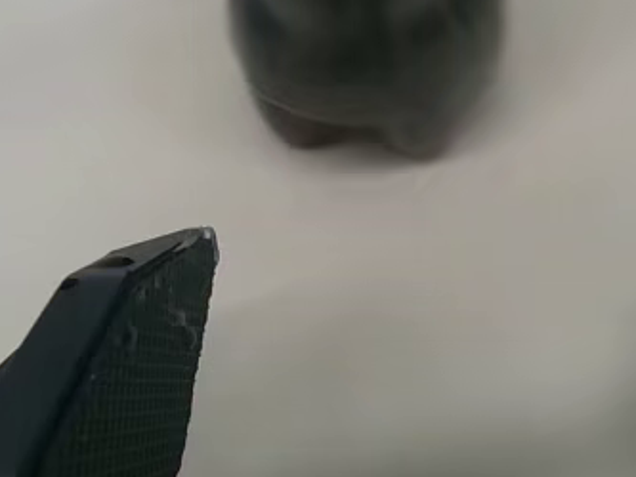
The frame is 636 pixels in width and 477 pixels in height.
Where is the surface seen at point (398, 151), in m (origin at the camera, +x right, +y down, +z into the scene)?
(0.016, -0.018, 0.151)

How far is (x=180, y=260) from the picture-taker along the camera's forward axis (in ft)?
0.31

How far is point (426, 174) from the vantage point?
152 mm

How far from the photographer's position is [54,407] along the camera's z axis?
0.07m

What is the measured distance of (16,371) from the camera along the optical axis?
2.74 inches

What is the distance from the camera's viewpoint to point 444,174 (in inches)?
5.97

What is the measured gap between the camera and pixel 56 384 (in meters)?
0.07

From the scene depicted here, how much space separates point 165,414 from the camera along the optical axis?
8.6cm

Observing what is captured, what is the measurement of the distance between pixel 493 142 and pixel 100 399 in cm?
10.5

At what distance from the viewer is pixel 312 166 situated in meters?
0.15

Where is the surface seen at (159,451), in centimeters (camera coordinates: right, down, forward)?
(-1.6, 2.2, 8.4)

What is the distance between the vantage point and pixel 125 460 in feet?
0.25

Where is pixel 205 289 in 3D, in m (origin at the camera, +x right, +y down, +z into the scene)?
(-0.014, 0.006, 0.102)
